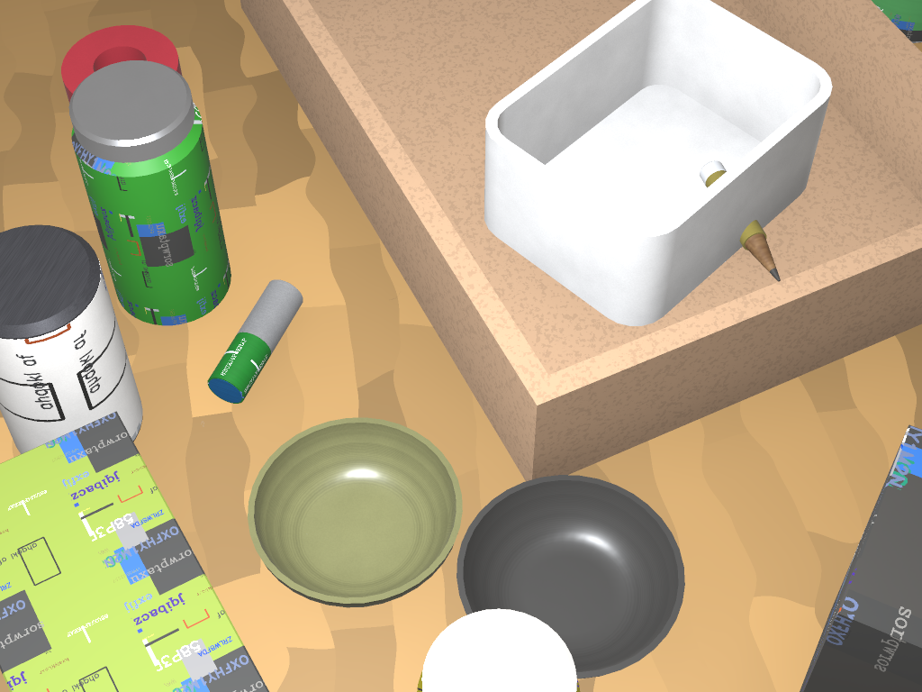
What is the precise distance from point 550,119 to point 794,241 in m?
0.153

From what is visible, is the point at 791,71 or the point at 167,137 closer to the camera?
the point at 167,137

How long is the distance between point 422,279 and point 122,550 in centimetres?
22.9

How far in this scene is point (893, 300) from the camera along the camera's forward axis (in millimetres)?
786

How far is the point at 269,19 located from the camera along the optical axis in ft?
3.000

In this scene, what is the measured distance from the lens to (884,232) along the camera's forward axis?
858mm

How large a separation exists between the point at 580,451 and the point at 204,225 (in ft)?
0.726

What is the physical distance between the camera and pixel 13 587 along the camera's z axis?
0.651 meters

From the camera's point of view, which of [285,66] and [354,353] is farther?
[285,66]

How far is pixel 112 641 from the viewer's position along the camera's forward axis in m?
0.636

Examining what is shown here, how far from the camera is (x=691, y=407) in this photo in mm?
773

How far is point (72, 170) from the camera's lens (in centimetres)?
89.1

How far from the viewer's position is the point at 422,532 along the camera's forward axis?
0.740 m

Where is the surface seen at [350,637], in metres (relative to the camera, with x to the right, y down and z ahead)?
(-0.052, 0.136, 0.713)

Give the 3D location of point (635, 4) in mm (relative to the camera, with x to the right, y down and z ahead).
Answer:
(98, -193, 862)

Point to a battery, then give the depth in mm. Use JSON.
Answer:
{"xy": [255, 341], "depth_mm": 791}

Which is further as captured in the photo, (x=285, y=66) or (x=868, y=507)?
(x=285, y=66)

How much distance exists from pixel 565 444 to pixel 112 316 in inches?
8.84
